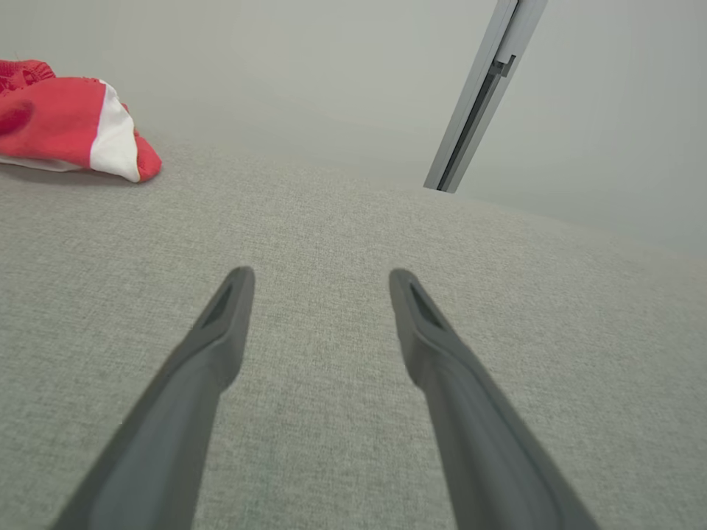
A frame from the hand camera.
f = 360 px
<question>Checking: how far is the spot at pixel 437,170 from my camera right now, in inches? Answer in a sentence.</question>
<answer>Seen from the camera, the spot at pixel 437,170 lies at a depth of 28 in.</answer>
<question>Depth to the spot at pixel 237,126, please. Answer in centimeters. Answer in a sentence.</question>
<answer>The range from the camera to the spot at pixel 237,126 is 65 cm.</answer>
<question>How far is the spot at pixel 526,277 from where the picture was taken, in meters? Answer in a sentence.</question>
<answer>The spot at pixel 526,277 lies at roughly 0.30 m from the camera.</answer>
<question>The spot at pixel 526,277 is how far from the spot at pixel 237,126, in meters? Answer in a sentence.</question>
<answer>The spot at pixel 526,277 lies at a distance from the spot at pixel 237,126 of about 0.57 m.</answer>
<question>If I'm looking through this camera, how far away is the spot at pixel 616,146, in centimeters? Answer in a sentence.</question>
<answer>The spot at pixel 616,146 appears at a camera distance of 68 cm.</answer>
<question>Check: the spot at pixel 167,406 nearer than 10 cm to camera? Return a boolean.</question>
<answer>True</answer>
